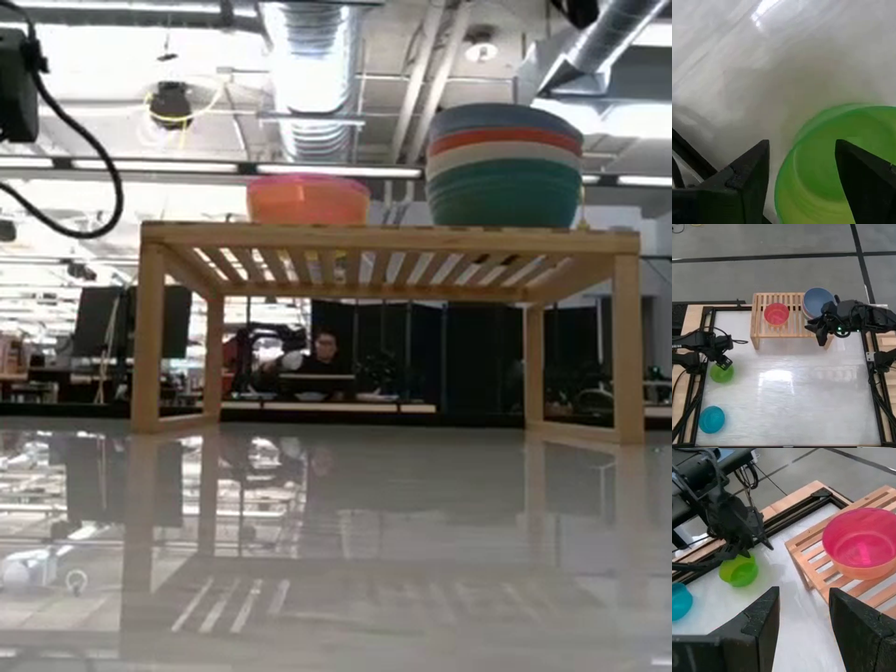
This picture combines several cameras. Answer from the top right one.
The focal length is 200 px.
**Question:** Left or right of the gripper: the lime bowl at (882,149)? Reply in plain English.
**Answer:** Relative to the end effector, the lime bowl at (882,149) falls on the right.

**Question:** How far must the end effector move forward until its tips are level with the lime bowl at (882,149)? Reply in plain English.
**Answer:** The approach-axis offset between the TCP and the lime bowl at (882,149) is 0.052 meters.

